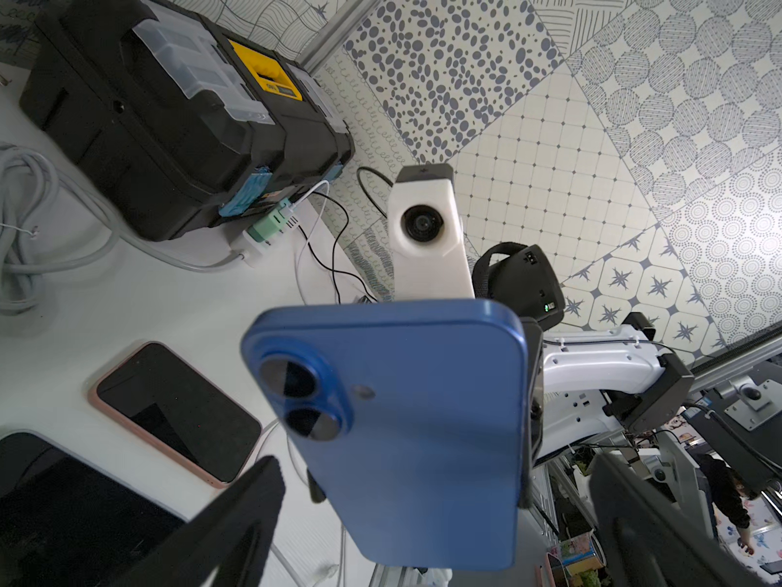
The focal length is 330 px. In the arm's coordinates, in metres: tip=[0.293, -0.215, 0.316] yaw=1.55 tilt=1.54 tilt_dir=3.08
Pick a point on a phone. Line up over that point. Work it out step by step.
Phone: pixel (155, 396)
Going straight down, the gripper lands at: (438, 472)
Offset right in the image ≈ -0.049 m
Offset up in the image ≈ 0.166 m
Image right, in the arm's axes = (cos(yaw), sin(yaw)) = (cos(1.55), sin(1.55)) = (0.021, 1.000)
Image up, in the arm's axes = (-sin(yaw), cos(yaw)) = (-1.000, 0.021)
Move = offset right × image right + offset up × image up = -0.049 × (0.021, 1.000) + 0.166 × (-1.000, 0.021) = (-0.167, -0.046) m
Goal = tip + move = (0.293, -0.215) + (-0.167, -0.046) = (0.126, -0.261) m
Length of the move = √((-0.167)² + (-0.046)²) = 0.173 m
Lined up before moving (within 0.02 m)? 0.173 ≥ 0.02, so no
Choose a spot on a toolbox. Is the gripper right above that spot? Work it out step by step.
Toolbox: pixel (197, 125)
Going straight down, the gripper lands at: (438, 472)
Offset right in the image ≈ -0.197 m
Offset up in the image ≈ 0.310 m
Image right, in the arm's axes = (cos(yaw), sin(yaw)) = (cos(1.55), sin(1.55)) = (0.021, 1.000)
Image up, in the arm's axes = (-sin(yaw), cos(yaw)) = (-1.000, 0.021)
Move = offset right × image right + offset up × image up = -0.197 × (0.021, 1.000) + 0.310 × (-1.000, 0.021) = (-0.314, -0.190) m
Goal = tip + move = (0.293, -0.215) + (-0.314, -0.190) = (-0.021, -0.405) m
Length of the move = √((-0.314)² + (-0.190)²) = 0.367 m
Lined up (within 0.02 m)? 0.367 ≥ 0.02, so no
